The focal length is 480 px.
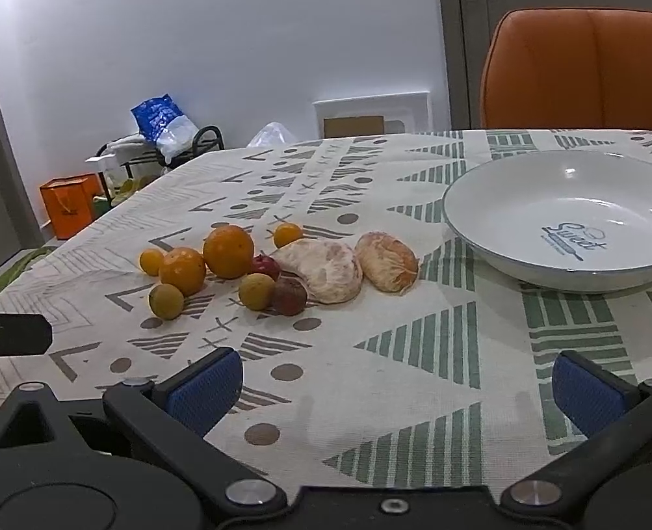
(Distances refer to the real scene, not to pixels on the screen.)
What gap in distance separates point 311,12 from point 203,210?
4.881ft

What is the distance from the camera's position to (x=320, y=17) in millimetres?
1704

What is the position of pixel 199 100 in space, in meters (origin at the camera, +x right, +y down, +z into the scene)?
(-0.579, -0.719, 2.034)

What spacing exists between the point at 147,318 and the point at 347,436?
0.20m

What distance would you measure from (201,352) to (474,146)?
0.40 metres

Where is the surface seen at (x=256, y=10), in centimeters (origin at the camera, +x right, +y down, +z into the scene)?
(-30.9, -101.3, 175.4)

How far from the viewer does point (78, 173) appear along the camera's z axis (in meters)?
2.46

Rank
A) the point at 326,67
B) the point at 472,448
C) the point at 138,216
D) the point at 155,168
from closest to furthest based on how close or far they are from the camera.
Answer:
the point at 472,448
the point at 138,216
the point at 326,67
the point at 155,168

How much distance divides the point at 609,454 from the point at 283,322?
0.909 feet

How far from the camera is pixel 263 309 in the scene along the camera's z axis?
1.126 feet

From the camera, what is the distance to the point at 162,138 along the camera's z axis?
6.351 ft

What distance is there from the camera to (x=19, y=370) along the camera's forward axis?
0.32 metres

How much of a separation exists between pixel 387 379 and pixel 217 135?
1.96m

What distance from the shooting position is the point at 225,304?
0.36 metres

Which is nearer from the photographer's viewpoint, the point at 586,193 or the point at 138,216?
the point at 586,193

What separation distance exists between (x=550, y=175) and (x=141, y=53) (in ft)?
6.99

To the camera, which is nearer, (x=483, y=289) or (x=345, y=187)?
(x=483, y=289)

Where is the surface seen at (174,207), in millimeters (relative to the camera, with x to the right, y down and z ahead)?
(-184, -67, 564)

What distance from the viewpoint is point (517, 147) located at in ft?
1.72

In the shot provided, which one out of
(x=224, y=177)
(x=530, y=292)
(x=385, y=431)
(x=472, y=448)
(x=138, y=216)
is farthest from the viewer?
(x=224, y=177)

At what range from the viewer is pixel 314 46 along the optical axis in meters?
1.77

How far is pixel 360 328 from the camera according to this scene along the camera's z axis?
30.5 cm

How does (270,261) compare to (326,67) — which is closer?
(270,261)
